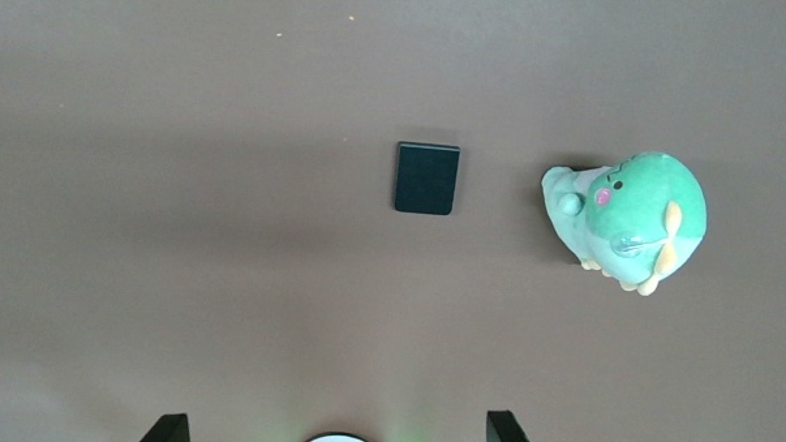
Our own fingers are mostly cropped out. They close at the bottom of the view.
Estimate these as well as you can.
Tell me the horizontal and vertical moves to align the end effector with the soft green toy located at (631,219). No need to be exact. 247 mm to the right and 42 mm up to line up with the soft green toy located at (631,219).
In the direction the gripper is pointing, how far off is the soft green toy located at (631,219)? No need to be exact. Roughly 293 mm ahead of the tips.
